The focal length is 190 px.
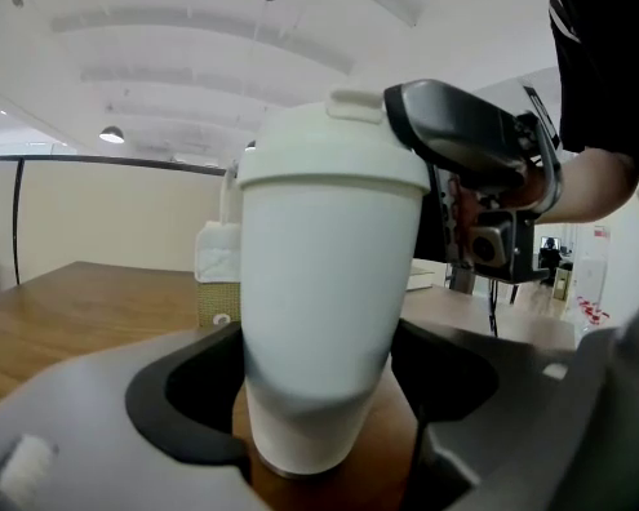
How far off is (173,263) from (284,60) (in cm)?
376.3

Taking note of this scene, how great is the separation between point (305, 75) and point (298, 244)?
4.15 m

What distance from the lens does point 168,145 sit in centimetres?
433.7

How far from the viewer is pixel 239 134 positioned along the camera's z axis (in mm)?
4506

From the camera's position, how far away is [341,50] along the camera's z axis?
208.7cm

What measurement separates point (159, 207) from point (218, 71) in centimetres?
401.2

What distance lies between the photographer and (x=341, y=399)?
0.230ft

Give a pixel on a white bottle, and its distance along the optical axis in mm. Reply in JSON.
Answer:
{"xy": [328, 289], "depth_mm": 56}

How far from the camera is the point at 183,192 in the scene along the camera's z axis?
42.1cm

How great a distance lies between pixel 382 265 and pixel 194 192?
0.53 metres

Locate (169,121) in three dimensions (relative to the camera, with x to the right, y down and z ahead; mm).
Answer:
(-3899, -3291, 3543)

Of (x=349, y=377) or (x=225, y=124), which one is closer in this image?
(x=349, y=377)

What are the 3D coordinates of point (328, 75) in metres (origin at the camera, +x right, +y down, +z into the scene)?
(0.155, -3.225, 2.627)

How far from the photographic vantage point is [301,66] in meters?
2.43

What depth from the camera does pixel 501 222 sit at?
9.3cm

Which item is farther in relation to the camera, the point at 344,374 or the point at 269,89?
the point at 269,89

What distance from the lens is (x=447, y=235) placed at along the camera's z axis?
0.454 feet

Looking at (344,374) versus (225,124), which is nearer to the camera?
(344,374)
